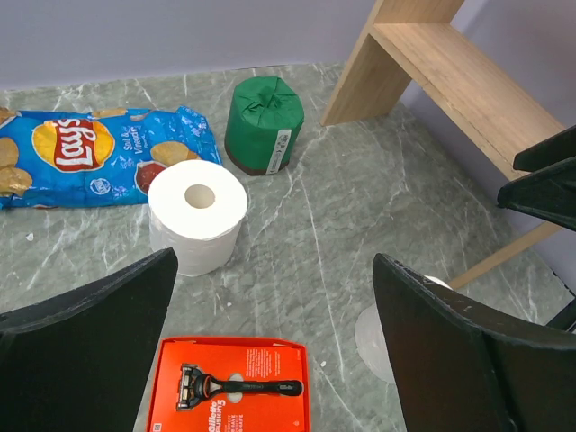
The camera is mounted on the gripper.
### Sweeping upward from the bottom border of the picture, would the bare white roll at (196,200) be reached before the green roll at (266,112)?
Yes

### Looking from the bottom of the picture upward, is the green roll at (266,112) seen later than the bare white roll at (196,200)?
Yes

